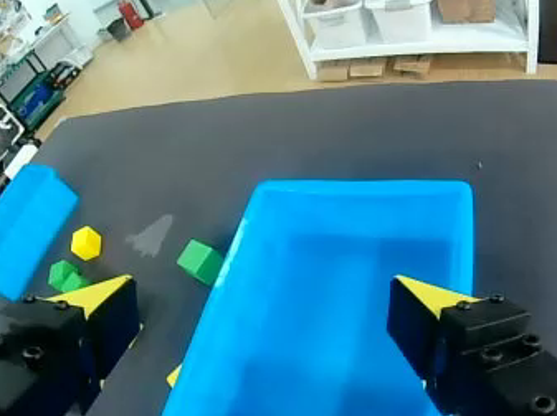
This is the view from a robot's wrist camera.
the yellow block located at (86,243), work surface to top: 0.033 m.
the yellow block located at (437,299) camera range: 0.085 m.
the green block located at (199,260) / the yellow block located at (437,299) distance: 0.268 m.
